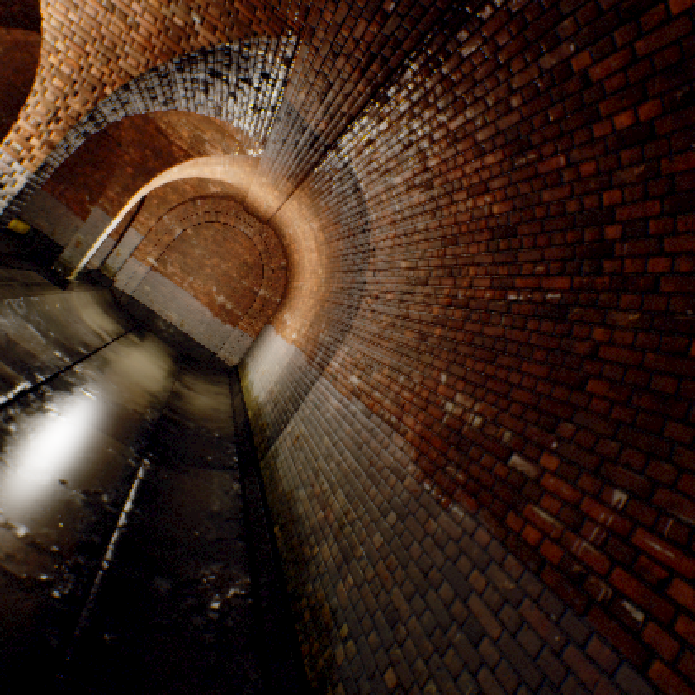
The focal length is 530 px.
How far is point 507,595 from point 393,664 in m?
0.86

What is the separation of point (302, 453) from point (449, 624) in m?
3.67

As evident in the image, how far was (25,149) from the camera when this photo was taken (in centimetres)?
570

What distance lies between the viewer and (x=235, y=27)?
16.0 feet

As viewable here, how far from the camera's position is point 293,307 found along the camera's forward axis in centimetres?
1334

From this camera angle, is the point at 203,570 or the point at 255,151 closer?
the point at 203,570

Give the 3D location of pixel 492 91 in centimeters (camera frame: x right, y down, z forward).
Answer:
(97, -175, 355)

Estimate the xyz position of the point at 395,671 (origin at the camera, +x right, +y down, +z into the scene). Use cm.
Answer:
(24, 177, 317)

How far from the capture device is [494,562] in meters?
3.01

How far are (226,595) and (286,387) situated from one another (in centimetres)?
472

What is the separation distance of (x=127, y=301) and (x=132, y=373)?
5812 mm

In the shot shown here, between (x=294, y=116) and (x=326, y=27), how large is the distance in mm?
2236

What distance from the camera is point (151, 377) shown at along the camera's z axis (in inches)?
437

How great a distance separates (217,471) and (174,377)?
18.5ft

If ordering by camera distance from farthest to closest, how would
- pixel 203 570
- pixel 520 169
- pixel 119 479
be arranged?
pixel 119 479 → pixel 203 570 → pixel 520 169

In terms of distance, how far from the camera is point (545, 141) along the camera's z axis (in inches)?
131

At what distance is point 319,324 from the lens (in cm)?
967

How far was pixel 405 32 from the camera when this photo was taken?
3599 mm

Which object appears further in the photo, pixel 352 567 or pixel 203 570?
pixel 203 570

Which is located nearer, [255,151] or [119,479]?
[119,479]

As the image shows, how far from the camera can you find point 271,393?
9900mm

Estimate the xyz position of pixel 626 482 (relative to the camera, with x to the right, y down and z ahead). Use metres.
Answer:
(1.22, 0.58, 2.58)

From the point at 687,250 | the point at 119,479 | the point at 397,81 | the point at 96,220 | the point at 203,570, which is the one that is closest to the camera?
the point at 687,250
